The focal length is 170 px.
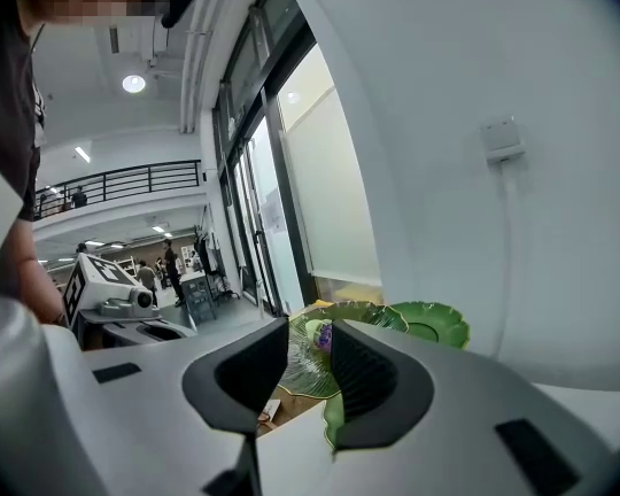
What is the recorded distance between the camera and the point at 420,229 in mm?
419

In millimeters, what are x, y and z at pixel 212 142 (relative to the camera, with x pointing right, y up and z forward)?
(-2310, 2475, 3377)

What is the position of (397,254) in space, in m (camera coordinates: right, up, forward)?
(0.259, -0.020, 0.479)

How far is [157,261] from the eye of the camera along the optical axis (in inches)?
155.86

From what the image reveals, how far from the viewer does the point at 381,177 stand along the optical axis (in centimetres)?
45.8

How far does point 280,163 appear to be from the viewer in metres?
1.400

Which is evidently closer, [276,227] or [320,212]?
[320,212]

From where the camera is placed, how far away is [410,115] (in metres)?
0.343

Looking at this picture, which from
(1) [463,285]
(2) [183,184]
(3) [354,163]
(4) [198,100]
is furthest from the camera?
(2) [183,184]

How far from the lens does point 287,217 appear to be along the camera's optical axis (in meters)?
1.460

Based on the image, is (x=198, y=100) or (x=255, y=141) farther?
(x=198, y=100)

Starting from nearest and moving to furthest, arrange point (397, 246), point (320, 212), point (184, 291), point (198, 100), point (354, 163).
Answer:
point (397, 246) → point (354, 163) → point (320, 212) → point (184, 291) → point (198, 100)

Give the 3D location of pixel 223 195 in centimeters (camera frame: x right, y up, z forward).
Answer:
(-192.3, 114.6, 349.5)

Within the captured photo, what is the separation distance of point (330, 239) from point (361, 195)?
41.5 centimetres

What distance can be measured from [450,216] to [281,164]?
1373 millimetres

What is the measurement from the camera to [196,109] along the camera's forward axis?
3.217 metres

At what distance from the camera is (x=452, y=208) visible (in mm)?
341

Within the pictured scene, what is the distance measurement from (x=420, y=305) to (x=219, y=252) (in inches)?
149.84

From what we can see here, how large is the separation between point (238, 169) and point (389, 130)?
2.586 metres

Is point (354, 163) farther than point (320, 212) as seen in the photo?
No

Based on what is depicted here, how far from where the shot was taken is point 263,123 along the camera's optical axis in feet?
5.070

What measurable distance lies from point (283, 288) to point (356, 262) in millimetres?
1225

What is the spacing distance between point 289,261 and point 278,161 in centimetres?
95.1
